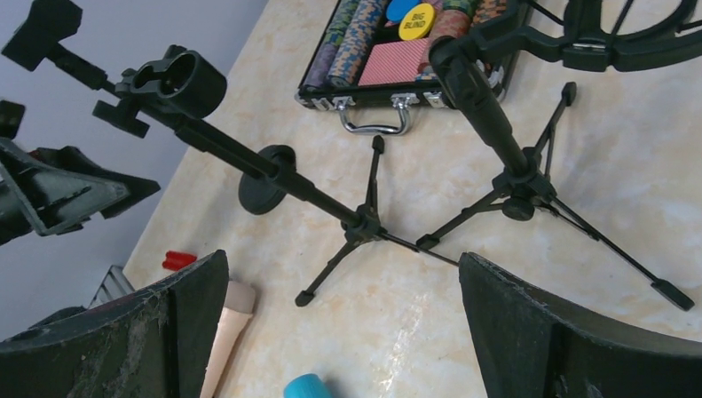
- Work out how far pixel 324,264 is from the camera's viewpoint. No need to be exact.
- 44 centimetres
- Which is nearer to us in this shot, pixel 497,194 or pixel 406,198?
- Pixel 497,194
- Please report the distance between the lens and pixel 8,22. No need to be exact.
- 62 centimetres
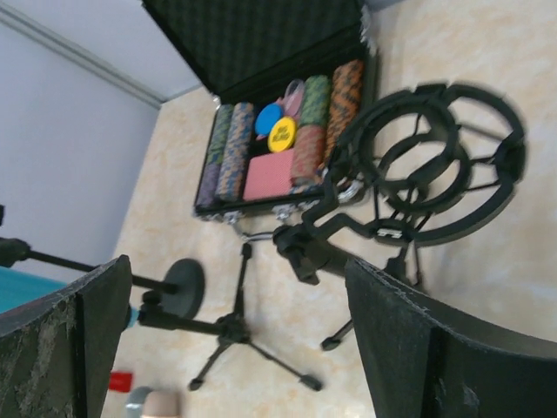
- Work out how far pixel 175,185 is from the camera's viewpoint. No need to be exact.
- 74 centimetres
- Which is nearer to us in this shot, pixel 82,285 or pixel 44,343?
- Pixel 44,343
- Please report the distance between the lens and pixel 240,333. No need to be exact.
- 45 centimetres
